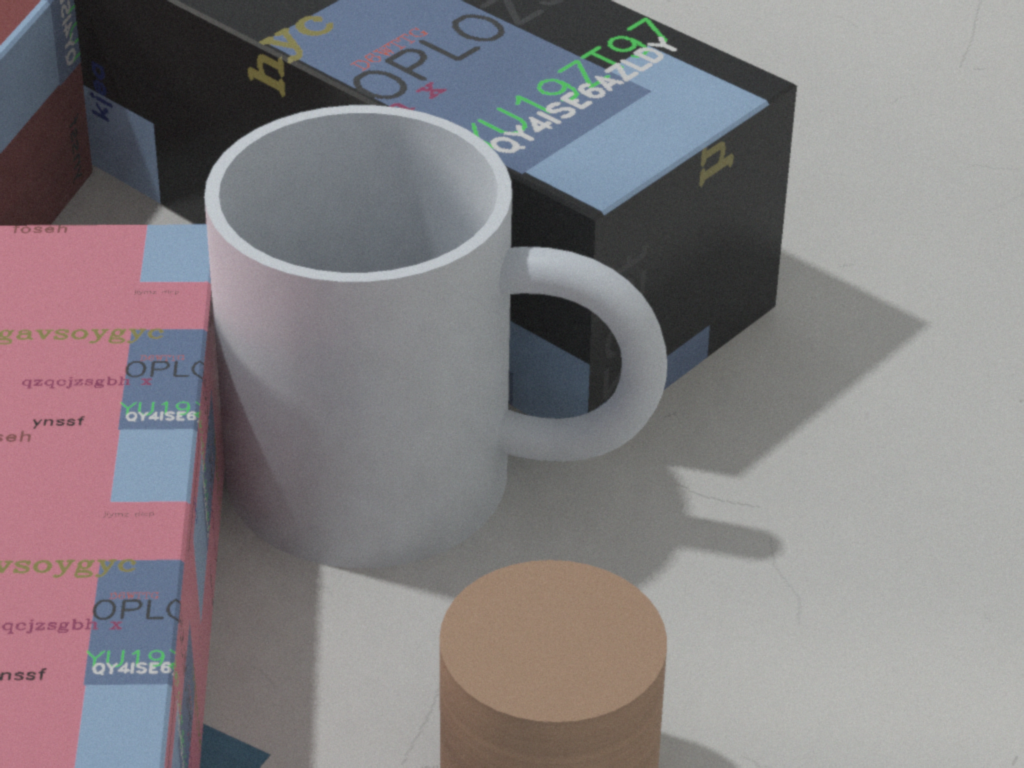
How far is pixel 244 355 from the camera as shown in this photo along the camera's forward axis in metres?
0.559

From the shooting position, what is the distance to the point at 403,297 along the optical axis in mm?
538

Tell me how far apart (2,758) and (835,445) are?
0.236 metres

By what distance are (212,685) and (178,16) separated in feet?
0.596

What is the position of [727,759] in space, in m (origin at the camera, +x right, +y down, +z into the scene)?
(0.045, 0.079, 0.541)

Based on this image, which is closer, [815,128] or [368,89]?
[368,89]

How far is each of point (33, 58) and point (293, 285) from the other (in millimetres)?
152

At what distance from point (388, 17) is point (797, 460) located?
149 mm

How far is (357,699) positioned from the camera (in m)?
0.553

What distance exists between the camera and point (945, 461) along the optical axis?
616mm

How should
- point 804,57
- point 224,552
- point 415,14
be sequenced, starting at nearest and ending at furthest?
point 224,552 < point 415,14 < point 804,57

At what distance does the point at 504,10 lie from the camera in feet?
2.106

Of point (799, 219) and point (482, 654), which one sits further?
point (799, 219)

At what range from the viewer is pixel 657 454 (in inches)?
24.27

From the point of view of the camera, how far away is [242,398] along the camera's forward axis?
569 millimetres

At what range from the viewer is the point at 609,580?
522 millimetres

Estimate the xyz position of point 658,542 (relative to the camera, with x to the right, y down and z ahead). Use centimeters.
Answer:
(3.4, 3.6, 59.2)
